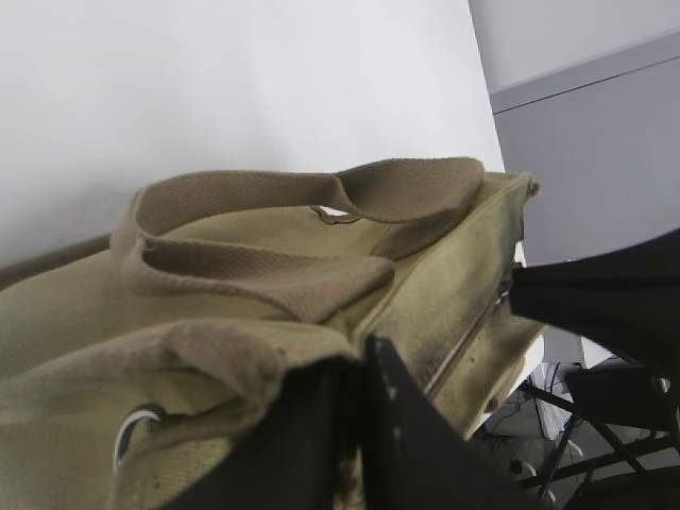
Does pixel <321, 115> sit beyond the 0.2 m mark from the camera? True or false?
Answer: true
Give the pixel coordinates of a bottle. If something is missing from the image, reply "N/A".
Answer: N/A
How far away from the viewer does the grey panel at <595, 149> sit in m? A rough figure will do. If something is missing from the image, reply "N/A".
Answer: 0.93
